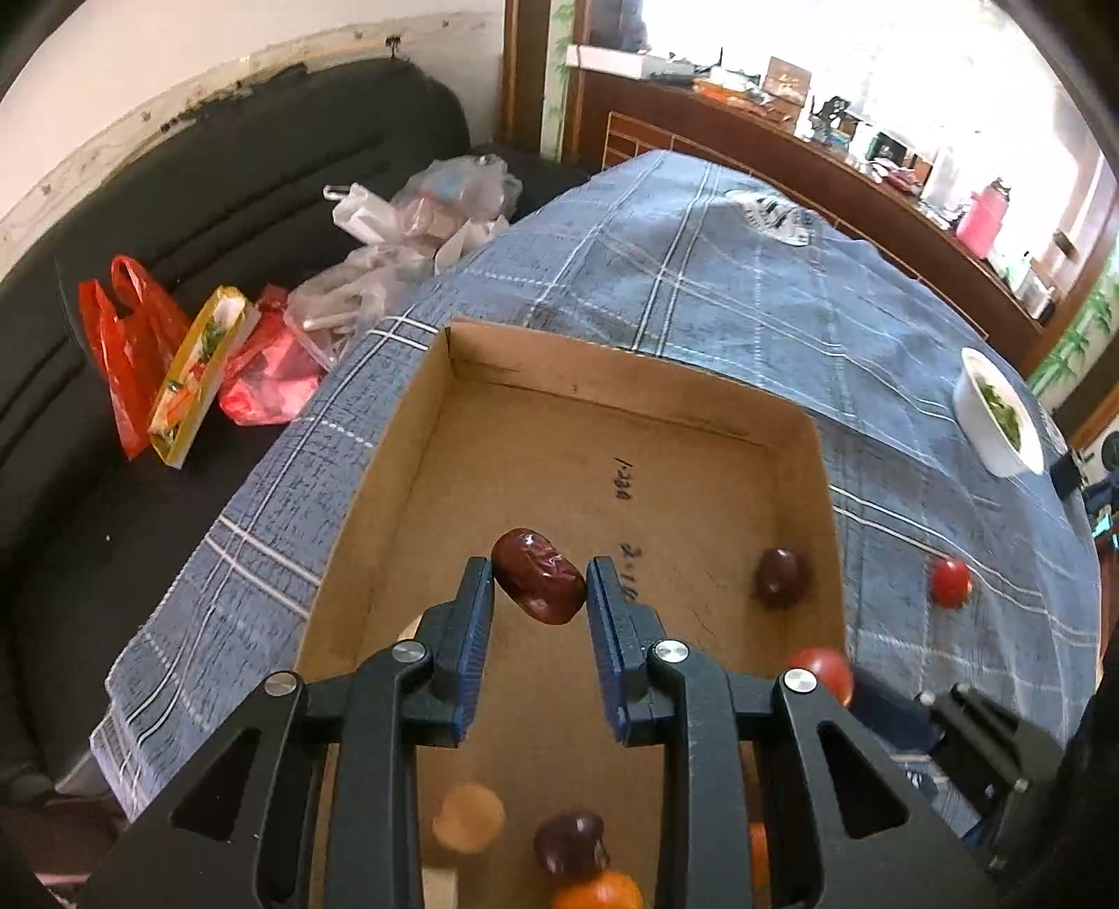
### In the picture, is moving to the wooden sideboard at (803, 161) from the centre a move away from or towards the left edge?
Away from.

### Which side of the image is free of the wooden sideboard at (803, 161), left or right?
Left.

### Should someone behind the camera, looking the same way, grab the blue checked cloth at (735, 279) with their left or right hand to avoid reaching across their body?
Right.

